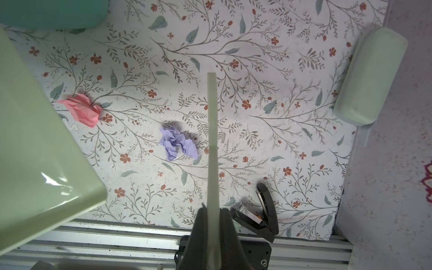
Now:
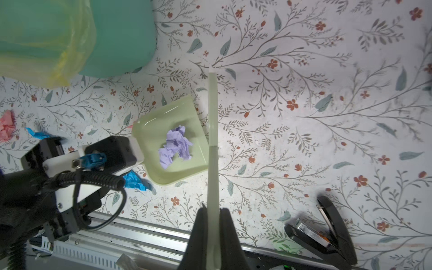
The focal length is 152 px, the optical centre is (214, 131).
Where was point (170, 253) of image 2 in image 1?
[109, 250]
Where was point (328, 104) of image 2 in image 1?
[273, 108]
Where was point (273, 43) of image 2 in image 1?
[237, 45]
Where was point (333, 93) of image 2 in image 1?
[277, 99]
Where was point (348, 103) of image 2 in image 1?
[286, 110]
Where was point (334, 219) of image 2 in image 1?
[268, 201]
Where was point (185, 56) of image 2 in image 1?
[146, 31]
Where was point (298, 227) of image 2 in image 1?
[241, 209]
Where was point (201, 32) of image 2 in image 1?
[166, 10]
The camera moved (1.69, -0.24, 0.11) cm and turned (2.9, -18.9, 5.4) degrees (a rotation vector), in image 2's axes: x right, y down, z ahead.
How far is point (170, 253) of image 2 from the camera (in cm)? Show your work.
In image 1: (109, 250)
Lens distortion: small, but non-square pixels can throw off triangulation
Depth: about 33.1 cm
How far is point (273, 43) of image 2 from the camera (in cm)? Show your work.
In image 1: (237, 45)
Lens distortion: small, but non-square pixels can throw off triangulation
Depth: about 26.7 cm
